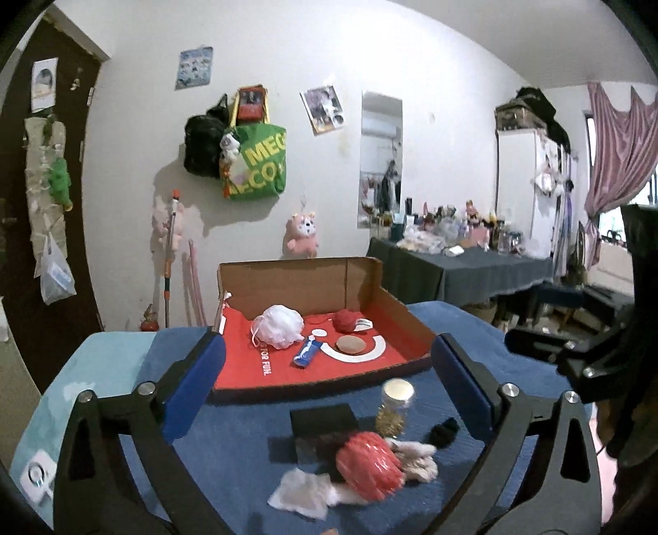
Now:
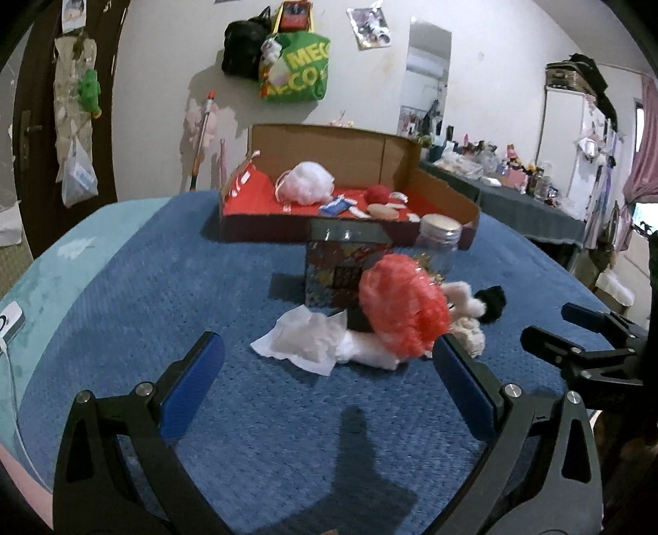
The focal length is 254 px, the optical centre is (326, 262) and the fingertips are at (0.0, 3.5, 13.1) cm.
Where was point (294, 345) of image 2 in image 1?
[297, 500]
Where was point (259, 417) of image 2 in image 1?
out of view
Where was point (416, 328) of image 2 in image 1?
[378, 488]
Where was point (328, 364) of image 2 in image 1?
[323, 510]
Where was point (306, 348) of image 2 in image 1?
[306, 502]
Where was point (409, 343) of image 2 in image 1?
[374, 495]
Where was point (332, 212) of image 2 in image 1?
[306, 360]
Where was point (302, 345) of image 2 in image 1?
[303, 500]
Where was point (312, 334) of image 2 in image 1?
[308, 491]
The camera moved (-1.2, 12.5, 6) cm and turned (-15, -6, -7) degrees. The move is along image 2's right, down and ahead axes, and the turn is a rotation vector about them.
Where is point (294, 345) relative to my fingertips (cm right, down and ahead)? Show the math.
In image 1: (297, 500)
Lens distortion: too large to triangulate
Estimated depth ≈ 16.5 cm
Right of the camera ≈ -2.2 cm
Down from the camera ≈ 5.6 cm
Offset = (right, down, depth) - fingertips = (-2.2, 5.6, 16.5) - (0.0, 3.5, 13.1) = (-2.2, 2.1, 3.4) cm
Is that point where the fingertips would close? no
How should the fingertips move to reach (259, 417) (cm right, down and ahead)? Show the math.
In image 1: out of view, so can't triangulate
Estimated depth ≈ 12.4 cm
Right of the camera ≈ -3.9 cm
Down from the camera ≈ 9.0 cm
Offset = (right, down, depth) - fingertips = (-3.9, 9.0, 12.4) - (0.0, 3.5, 13.1) = (-3.9, 5.5, -0.7) cm
Is that point where the fingertips would close? no
